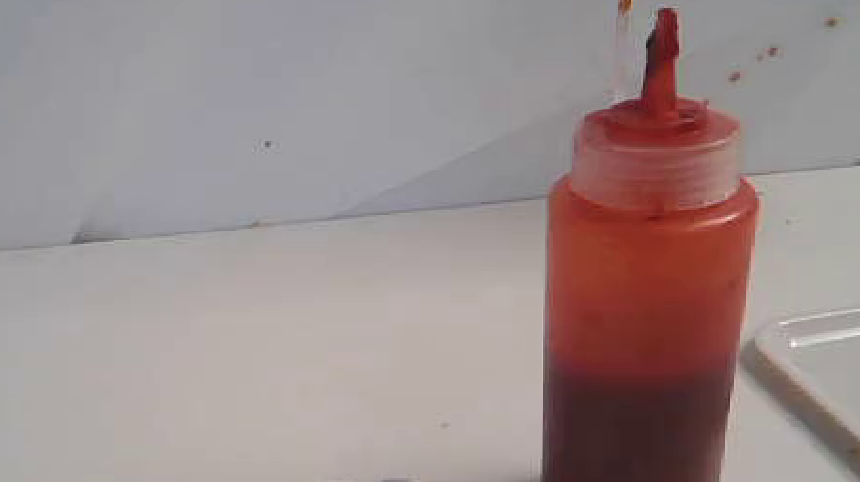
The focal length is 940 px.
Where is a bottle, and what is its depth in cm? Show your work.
Position in the image: (647, 307)
Endpoints: (545, 277), (746, 302)
Apparent size = sqrt((746 - 545)**2 + (302 - 277)**2) = 203 px
Real size ~ 6.7 cm
Distance = focal length * real size / apparent size = 940 * 6.7 / 203 = 31.0 cm
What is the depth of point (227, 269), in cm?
64.1
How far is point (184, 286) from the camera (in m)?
0.625
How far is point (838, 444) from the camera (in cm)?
42.5
